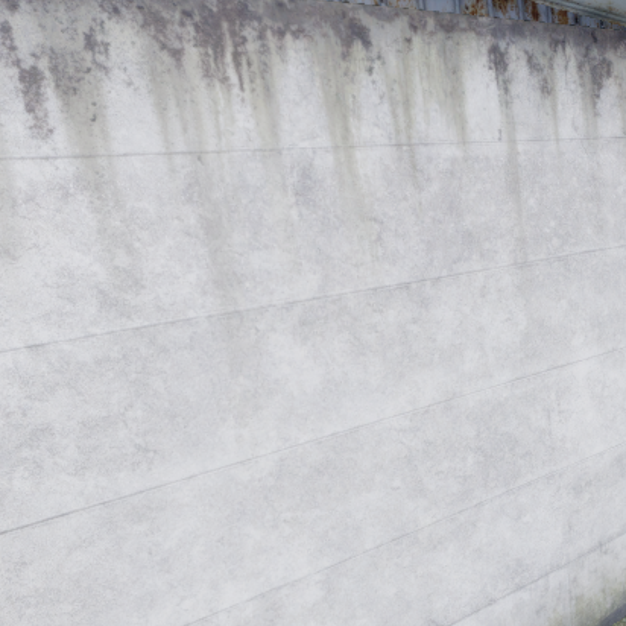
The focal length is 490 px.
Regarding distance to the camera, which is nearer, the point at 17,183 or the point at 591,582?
the point at 17,183

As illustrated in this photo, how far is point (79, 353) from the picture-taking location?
4.03 metres

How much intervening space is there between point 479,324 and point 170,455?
11.5ft

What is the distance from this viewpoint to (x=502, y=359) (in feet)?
18.1

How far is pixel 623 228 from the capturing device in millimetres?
6189

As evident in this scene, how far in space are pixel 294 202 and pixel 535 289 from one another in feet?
10.3

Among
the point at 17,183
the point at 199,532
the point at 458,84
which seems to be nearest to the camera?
the point at 17,183

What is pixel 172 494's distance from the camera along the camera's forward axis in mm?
4283

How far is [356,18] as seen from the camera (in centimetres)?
478

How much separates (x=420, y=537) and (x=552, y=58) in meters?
5.74

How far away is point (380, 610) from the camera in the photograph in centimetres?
504

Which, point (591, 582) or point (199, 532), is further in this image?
point (591, 582)

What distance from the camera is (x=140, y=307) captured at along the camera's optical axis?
4.17 m

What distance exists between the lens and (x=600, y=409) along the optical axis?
20.2 ft

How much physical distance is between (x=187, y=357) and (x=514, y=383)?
376 cm

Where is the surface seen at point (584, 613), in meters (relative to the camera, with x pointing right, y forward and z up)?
(3.73, 6.17, -4.13)

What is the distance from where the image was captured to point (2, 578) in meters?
3.86

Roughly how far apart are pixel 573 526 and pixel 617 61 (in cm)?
604

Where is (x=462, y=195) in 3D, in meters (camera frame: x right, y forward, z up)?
(1.65, 5.27, 1.28)

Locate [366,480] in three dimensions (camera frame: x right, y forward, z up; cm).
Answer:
(57, 495, -176)

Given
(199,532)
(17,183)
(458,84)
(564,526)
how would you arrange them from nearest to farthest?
(17,183)
(199,532)
(458,84)
(564,526)

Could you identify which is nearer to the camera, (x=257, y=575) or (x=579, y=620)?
(x=257, y=575)

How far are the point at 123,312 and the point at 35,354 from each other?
2.30 feet
